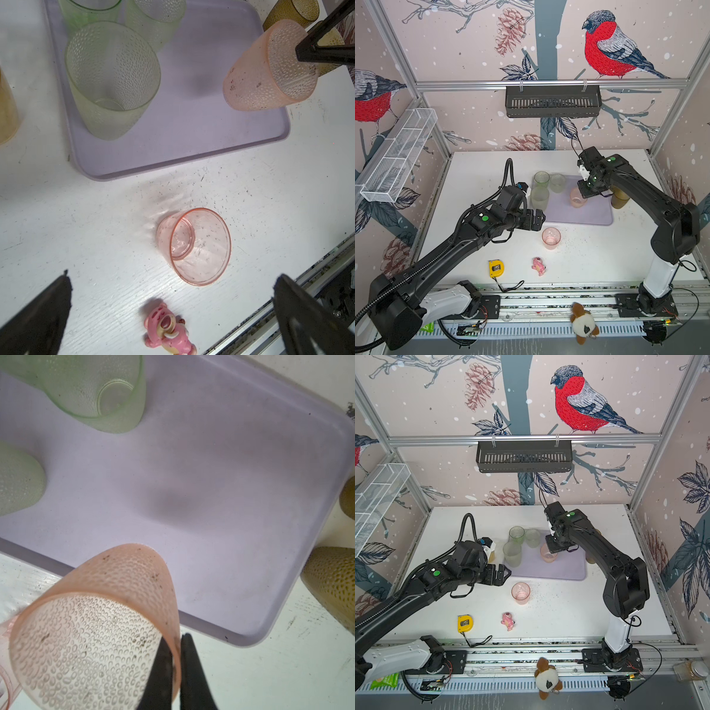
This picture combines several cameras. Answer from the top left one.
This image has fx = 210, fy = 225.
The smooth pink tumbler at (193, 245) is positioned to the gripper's right.
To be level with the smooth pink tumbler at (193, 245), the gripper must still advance 15.2 centimeters.
